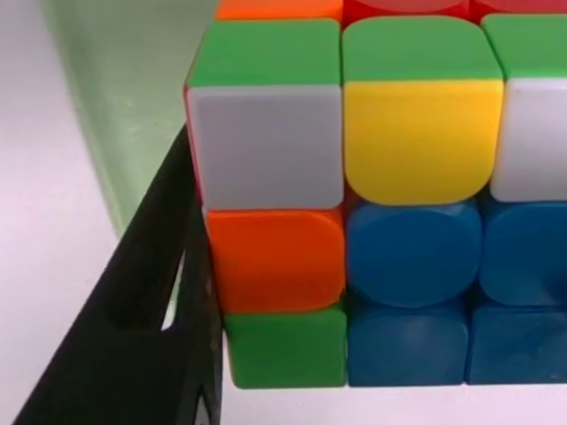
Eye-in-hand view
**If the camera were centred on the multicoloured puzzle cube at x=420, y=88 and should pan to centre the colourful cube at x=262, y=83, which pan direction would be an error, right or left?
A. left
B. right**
B

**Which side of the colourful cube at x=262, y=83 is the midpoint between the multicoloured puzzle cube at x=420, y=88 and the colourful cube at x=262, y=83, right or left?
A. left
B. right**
B

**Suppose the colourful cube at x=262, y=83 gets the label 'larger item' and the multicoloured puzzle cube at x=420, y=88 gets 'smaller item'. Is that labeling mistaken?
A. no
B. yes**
B

